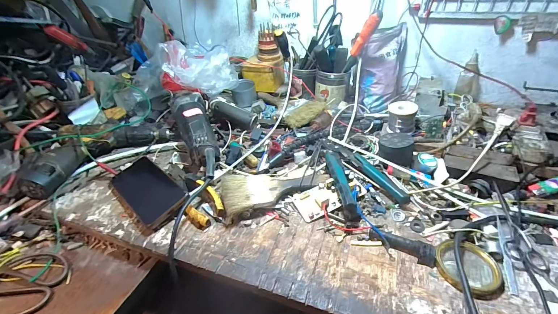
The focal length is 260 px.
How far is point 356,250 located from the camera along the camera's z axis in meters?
0.36

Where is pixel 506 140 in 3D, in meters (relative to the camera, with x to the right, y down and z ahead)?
(0.392, -0.028, 0.456)

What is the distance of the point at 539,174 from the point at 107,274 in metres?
0.69

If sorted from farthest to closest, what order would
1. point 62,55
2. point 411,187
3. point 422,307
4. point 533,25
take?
point 62,55
point 533,25
point 411,187
point 422,307

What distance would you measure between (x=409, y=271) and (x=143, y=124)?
2.032 feet

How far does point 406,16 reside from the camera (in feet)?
1.91

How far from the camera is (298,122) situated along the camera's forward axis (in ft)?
1.89

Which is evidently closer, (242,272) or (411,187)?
(242,272)

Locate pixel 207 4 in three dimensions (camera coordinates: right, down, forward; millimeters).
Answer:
(-195, -412, 715)

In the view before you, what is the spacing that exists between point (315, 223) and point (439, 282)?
6.55 inches

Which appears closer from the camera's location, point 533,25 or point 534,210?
point 534,210

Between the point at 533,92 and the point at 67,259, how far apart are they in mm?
938

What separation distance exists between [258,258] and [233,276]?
40 millimetres

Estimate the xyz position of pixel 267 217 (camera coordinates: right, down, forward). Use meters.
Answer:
(-0.018, 0.093, 0.408)

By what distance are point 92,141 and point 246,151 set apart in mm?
310

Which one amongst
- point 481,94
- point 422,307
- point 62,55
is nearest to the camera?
point 422,307

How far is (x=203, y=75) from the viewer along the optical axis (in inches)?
22.94

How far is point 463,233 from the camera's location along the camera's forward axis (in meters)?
0.35

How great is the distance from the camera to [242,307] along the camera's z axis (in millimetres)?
1032

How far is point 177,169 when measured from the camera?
48.6 cm

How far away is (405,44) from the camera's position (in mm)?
609

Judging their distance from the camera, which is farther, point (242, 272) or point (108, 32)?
point (108, 32)

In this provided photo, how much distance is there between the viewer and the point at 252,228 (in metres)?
0.39
